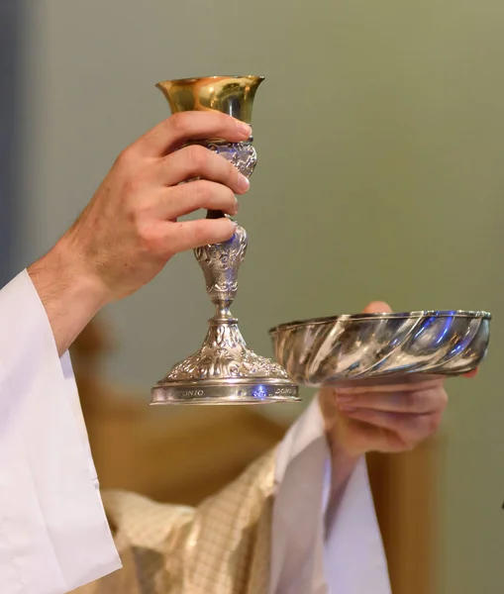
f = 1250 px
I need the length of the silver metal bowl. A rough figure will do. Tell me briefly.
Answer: close to 6 inches
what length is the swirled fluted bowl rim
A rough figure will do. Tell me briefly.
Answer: It comes to about 6 inches.
